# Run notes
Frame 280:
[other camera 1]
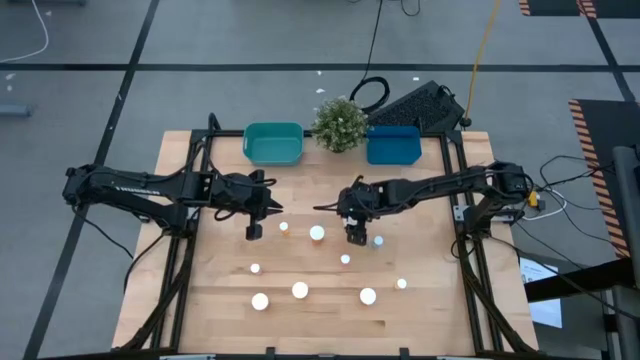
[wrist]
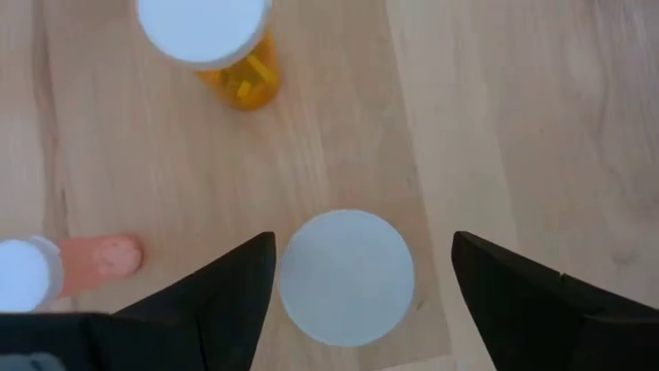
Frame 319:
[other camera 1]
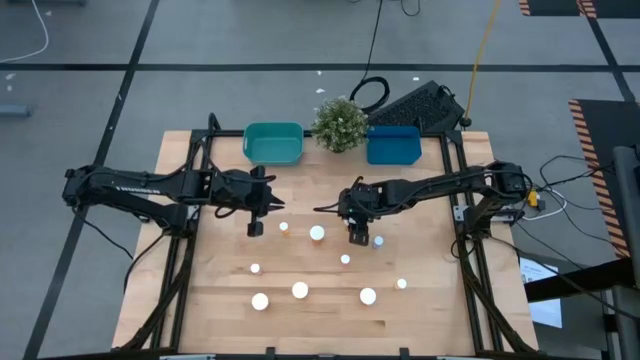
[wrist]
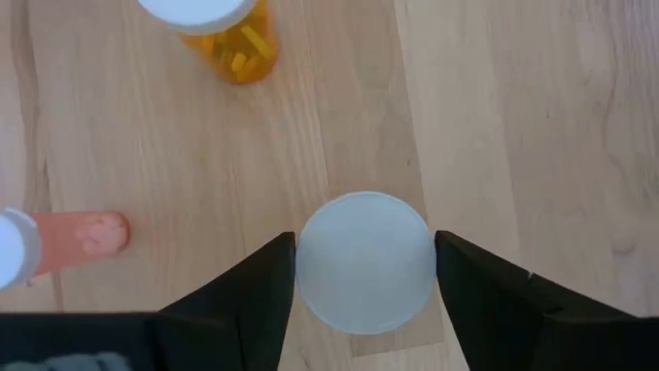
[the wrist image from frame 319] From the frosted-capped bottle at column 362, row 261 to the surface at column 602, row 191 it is 6.0 inches.
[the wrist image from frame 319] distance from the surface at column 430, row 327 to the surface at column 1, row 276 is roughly 6.8 inches
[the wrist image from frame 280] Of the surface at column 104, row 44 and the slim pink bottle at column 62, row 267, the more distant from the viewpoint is the surface at column 104, row 44.
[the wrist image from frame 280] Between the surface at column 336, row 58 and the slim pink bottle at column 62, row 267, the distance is 6.1 inches.
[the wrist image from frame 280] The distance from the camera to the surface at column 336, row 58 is 7.2 inches.
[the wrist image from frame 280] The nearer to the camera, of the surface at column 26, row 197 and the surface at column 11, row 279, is the surface at column 11, row 279.
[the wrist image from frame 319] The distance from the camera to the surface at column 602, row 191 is 6.8 inches.
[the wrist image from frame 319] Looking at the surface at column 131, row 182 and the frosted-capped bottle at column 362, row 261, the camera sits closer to the frosted-capped bottle at column 362, row 261.
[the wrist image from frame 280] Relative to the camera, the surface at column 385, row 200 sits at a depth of 7.0 inches.
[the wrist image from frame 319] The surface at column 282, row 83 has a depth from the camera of 6.8 inches.
